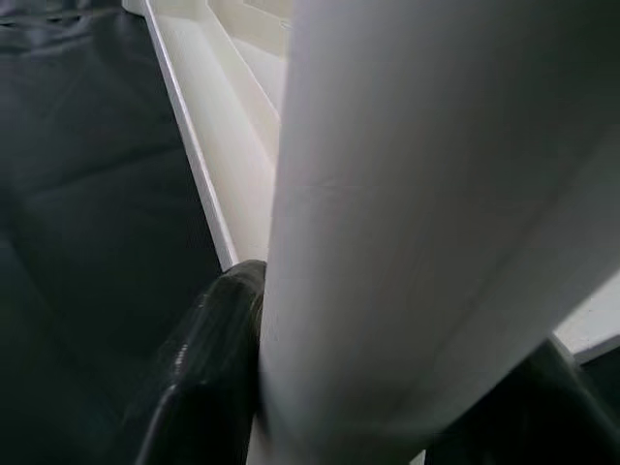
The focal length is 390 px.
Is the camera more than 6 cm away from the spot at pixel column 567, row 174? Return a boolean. False
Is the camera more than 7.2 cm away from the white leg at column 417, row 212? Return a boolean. False
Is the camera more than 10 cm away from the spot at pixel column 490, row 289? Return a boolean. False
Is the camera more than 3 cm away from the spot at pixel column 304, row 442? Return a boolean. True
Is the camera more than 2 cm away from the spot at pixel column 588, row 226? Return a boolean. True
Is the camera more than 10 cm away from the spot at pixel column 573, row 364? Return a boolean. False
